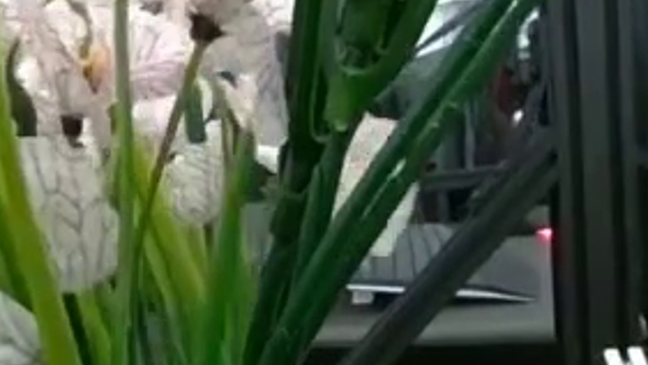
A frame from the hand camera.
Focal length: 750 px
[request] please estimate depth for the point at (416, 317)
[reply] 44.6cm
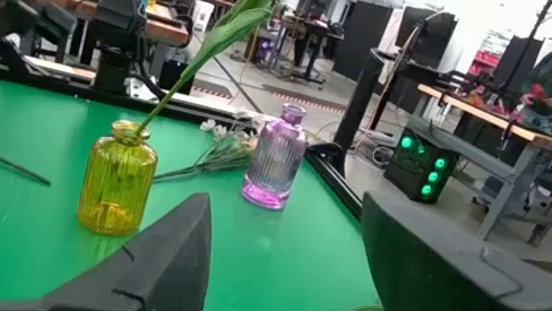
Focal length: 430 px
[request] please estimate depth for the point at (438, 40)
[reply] 443.4cm
